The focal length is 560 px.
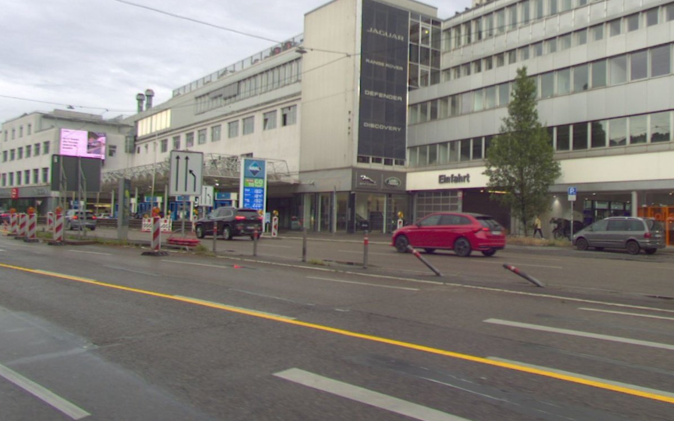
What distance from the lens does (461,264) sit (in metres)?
15.9

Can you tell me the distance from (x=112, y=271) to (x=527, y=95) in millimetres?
25564

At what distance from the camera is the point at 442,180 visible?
42.7m

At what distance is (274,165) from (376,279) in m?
43.9

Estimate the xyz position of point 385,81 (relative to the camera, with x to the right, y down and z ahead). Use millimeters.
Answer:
(3998, -10366, 45713)

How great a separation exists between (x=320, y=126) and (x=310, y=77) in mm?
4760

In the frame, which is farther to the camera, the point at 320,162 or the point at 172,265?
the point at 320,162

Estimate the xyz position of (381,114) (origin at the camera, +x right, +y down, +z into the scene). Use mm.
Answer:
(3722, -7733, 45717)

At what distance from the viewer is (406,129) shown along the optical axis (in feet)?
153

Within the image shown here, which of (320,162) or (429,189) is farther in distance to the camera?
(320,162)

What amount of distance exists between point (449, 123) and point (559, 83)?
385 inches

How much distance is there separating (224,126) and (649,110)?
153ft

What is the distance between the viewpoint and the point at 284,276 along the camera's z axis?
500 inches

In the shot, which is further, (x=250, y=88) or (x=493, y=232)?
(x=250, y=88)

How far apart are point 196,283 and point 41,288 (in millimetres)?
2682

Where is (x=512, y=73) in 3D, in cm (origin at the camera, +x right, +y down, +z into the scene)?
(1194, -905, 3684)

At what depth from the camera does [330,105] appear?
46561 mm

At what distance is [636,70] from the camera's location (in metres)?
32.3

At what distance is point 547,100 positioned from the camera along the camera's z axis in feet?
113

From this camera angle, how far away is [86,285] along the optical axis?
11.2 metres

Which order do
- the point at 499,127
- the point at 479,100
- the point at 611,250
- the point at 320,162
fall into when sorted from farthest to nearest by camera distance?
the point at 320,162
the point at 479,100
the point at 499,127
the point at 611,250

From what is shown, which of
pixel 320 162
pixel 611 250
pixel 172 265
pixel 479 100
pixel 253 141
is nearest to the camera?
pixel 172 265

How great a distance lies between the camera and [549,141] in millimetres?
31182
